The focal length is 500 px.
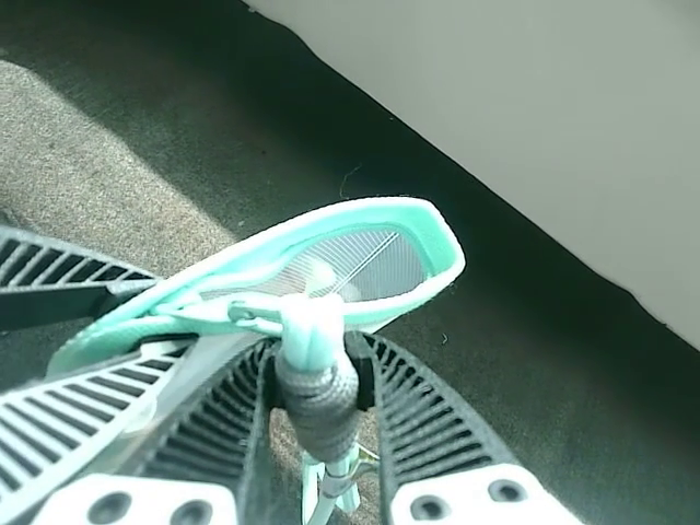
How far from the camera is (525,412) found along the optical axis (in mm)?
396

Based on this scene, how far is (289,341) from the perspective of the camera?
0.357ft

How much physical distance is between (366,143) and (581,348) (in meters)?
0.276

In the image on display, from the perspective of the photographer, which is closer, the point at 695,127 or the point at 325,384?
the point at 325,384

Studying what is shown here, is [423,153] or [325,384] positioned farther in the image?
[423,153]

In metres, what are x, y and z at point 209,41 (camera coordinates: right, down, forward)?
(-0.140, -0.223, 0.519)

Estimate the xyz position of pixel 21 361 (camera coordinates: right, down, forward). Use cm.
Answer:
(-20.9, 6.9, 32.3)

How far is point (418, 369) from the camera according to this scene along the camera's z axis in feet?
0.363

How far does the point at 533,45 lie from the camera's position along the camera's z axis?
0.346m

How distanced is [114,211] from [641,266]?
436 millimetres

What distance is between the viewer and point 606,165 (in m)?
0.378

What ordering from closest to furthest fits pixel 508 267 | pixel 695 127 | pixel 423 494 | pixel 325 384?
pixel 423 494 → pixel 325 384 → pixel 695 127 → pixel 508 267

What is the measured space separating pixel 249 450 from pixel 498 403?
1.134 ft

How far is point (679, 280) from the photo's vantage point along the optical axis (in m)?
0.405

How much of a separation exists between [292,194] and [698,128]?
0.305 metres

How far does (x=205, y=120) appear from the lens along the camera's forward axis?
1.534ft

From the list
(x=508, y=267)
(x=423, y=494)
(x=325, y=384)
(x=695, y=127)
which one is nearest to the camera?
(x=423, y=494)

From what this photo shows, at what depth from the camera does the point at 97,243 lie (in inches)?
15.11

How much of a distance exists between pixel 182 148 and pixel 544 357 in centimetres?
36.5

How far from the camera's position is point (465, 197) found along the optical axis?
19.47 inches

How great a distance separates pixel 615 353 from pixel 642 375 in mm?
29

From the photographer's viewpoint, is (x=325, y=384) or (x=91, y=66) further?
(x=91, y=66)

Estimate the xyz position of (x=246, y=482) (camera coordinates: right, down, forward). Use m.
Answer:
(-0.016, 0.037, 0.082)
